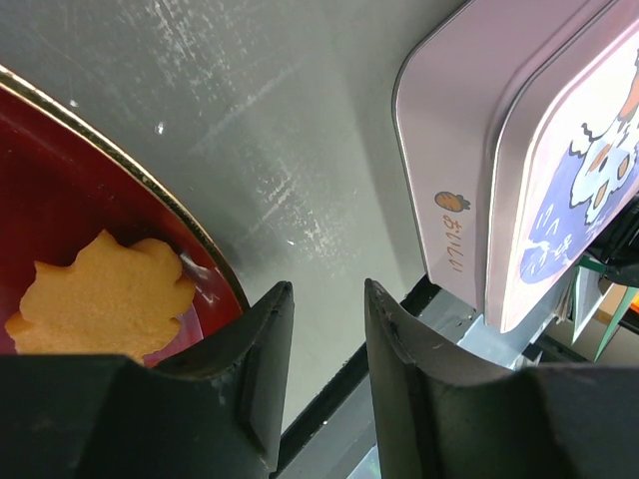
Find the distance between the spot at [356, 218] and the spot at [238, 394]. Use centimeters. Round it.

roughly 13 cm

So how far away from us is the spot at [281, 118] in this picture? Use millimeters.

The depth is 128 mm.

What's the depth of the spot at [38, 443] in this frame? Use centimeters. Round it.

Around 3 cm.

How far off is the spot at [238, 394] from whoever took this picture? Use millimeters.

Looks like 65 mm.

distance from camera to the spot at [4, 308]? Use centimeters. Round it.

It's roughly 9 cm from the lens.

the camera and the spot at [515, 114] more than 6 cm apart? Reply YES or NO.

YES.

